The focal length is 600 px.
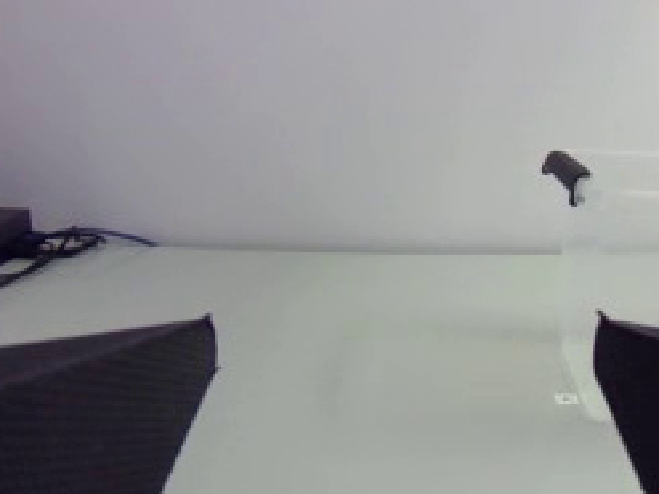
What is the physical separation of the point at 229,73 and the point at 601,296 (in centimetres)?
56.7

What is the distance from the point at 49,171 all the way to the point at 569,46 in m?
0.761

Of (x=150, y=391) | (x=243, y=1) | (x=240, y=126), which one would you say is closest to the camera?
(x=150, y=391)

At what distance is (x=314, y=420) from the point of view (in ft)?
1.414

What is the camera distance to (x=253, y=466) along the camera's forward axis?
0.379 m

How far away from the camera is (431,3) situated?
708 millimetres

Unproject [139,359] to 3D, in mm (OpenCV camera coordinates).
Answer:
(-27, 16, 82)

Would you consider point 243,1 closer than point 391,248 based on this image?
Yes

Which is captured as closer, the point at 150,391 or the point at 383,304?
the point at 150,391

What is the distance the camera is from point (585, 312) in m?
0.383

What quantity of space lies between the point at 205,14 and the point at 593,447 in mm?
672

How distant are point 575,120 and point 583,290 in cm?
43.6

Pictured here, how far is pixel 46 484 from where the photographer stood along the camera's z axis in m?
0.061

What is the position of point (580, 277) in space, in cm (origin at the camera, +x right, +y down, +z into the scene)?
(16.7, 2.3, 38.0)

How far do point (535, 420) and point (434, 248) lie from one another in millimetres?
419

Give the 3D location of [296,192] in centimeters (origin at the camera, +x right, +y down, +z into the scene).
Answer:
(-4.5, -7.2, 80.4)

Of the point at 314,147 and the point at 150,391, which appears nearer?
the point at 150,391

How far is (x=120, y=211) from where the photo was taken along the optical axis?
83.8 cm

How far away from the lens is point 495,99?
0.740 m

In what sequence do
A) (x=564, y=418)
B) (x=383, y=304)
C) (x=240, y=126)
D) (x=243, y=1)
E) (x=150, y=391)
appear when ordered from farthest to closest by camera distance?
(x=240, y=126) → (x=243, y=1) → (x=383, y=304) → (x=564, y=418) → (x=150, y=391)

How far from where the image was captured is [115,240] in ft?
2.796

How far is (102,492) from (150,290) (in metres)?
0.631

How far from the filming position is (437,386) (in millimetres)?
474
